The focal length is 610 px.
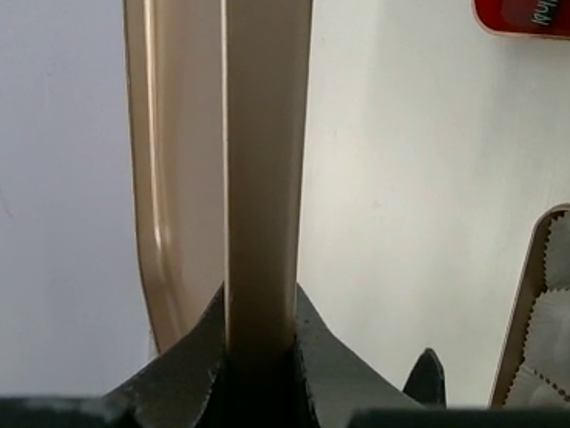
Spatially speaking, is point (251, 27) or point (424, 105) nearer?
point (251, 27)

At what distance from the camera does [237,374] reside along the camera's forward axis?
9.7 centimetres

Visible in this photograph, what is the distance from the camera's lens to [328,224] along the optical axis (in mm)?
607

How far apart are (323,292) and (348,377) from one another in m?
0.54

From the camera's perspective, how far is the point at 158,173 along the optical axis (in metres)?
0.30

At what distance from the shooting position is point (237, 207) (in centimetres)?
8.9

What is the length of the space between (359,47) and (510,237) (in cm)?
22.4

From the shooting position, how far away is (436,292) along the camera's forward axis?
1.669 ft

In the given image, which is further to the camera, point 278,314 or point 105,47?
point 105,47

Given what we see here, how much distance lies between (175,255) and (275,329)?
209mm

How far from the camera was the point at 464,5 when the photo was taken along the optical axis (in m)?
0.47

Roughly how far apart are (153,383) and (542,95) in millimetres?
411

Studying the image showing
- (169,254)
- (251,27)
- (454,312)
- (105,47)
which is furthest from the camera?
(105,47)

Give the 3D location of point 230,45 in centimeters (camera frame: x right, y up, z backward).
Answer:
(-0.7, 2.2, -7.9)

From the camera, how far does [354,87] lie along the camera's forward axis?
566 millimetres

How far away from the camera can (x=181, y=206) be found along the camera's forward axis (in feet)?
0.94

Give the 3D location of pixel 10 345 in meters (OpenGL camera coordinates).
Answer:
(-0.371, -0.177, -0.806)
